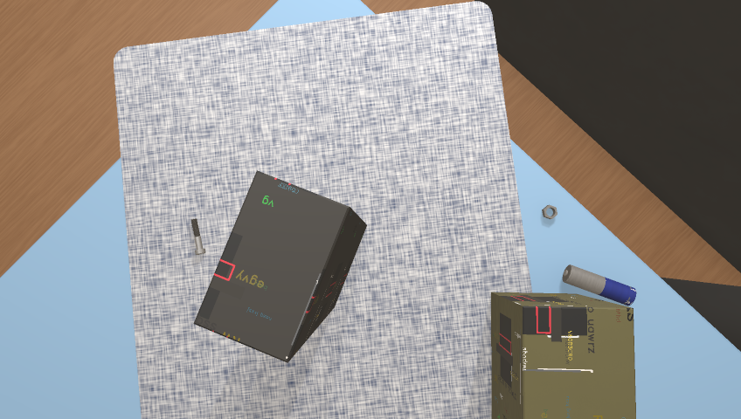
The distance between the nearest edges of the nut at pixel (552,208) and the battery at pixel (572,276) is 1.4 inches.
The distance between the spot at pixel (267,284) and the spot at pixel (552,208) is 9.9 inches.
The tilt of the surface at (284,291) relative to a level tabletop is 0 degrees.
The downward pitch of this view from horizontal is 85 degrees.
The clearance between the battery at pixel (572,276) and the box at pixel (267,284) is 6.0 inches.
